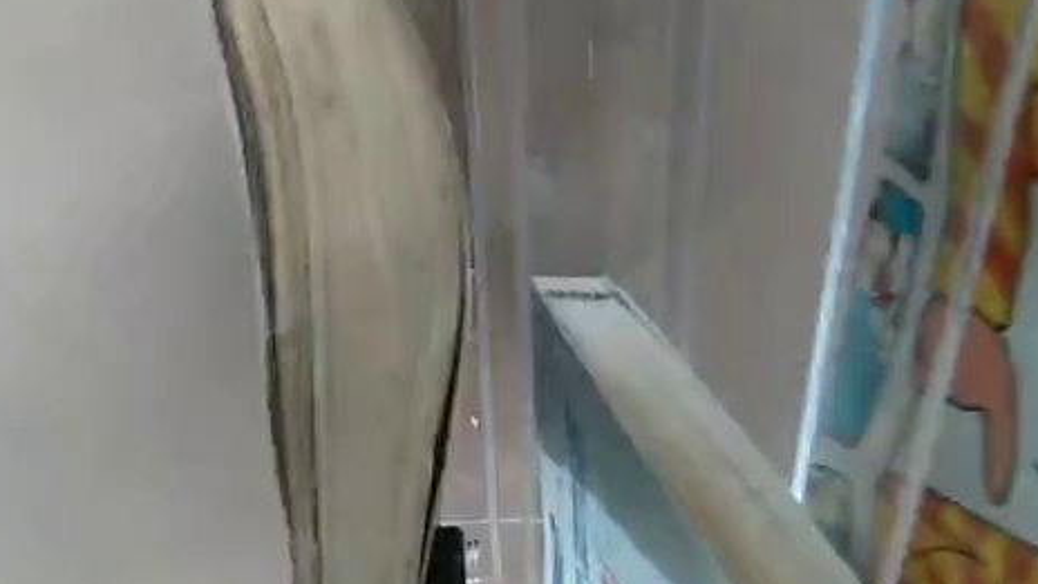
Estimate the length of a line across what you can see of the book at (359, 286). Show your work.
Physical size ≈ 2.9 cm
Edges: (265, 301), (465, 271)
Size in the image = √((465 - 265)² + (301 - 271)²) = 202 px
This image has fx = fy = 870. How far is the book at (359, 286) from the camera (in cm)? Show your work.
Depth = focal length × physical size / size in the image = 870 × 2.9 / 202 = 12.5 cm
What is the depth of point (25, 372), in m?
0.36
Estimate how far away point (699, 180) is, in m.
0.31
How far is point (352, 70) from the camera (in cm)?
12.0
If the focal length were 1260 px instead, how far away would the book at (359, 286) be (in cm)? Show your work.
Depth = focal length × physical size / size in the image = 1260 × 2.9 / 202 = 18.1 cm
